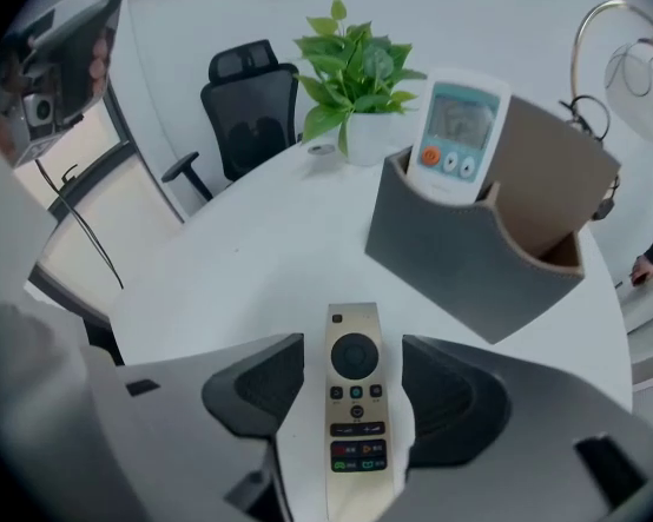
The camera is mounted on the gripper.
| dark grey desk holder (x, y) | <475, 258> |
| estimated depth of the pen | no pen visible |
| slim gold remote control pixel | <354, 404> |
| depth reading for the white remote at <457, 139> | 9 cm |
